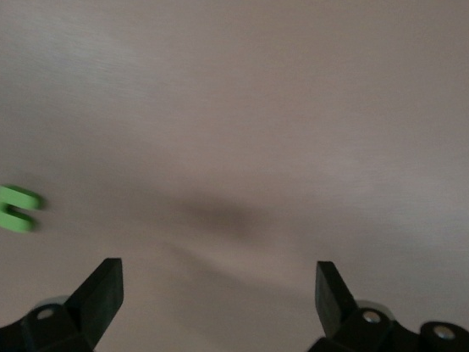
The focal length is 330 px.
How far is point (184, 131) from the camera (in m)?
0.21
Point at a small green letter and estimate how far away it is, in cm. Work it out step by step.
Position in the image: (3, 209)
Edges: (6, 228), (21, 187)
Size in pixels = √((21 − 6)² + (228 − 187)²) = 44 px
Real size ≈ 2.6 cm
Depth = focal length × real size ÷ size in pixels = 330 × 2.6 ÷ 44 = 19.5 cm
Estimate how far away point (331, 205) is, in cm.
21.3
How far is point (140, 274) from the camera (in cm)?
20.6
